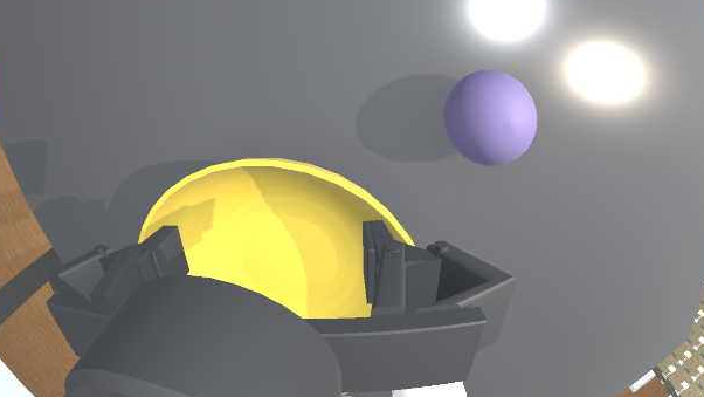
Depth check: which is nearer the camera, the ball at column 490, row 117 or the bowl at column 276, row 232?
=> The ball, it seems.
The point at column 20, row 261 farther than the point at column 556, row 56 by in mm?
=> The gap is 946 mm.
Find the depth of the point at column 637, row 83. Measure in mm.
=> It's 185 mm away.
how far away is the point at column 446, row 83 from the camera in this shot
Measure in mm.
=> It's 191 mm away.
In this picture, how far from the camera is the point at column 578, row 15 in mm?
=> Roughly 170 mm from the viewpoint.
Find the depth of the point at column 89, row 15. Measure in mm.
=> The depth is 161 mm.
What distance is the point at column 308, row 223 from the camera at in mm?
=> Close to 220 mm.
